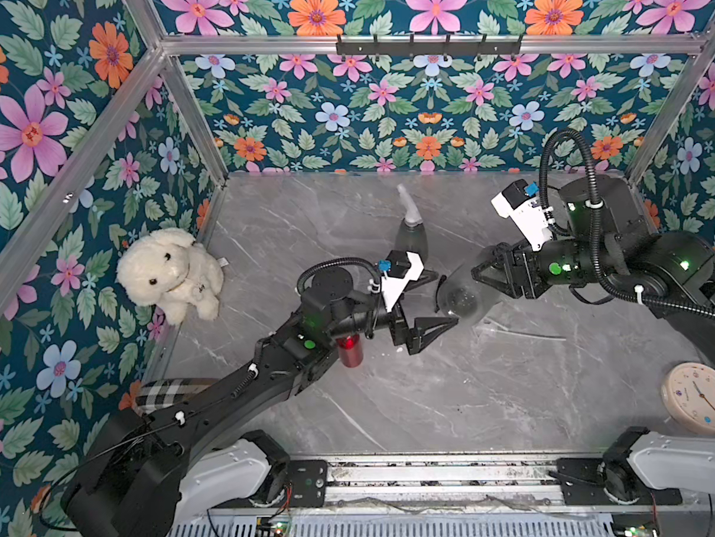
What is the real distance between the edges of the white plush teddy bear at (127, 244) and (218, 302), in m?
0.217
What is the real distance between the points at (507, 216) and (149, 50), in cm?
85.5
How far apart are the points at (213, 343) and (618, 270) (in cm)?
81.9
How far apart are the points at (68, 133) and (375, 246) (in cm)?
64.6
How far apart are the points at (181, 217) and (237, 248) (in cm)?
16.5
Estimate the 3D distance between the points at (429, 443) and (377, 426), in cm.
10.3
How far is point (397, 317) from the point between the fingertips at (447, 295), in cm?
10.8
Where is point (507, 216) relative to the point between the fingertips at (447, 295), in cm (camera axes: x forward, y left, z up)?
-12.2, -7.0, 12.9
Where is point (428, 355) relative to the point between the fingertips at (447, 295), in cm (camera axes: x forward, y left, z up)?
20.6, 2.0, -16.5
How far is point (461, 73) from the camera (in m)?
1.033
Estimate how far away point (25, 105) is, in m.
0.646
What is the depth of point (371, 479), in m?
0.768
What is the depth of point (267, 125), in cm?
113.4
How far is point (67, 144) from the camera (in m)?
0.724
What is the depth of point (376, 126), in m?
1.148
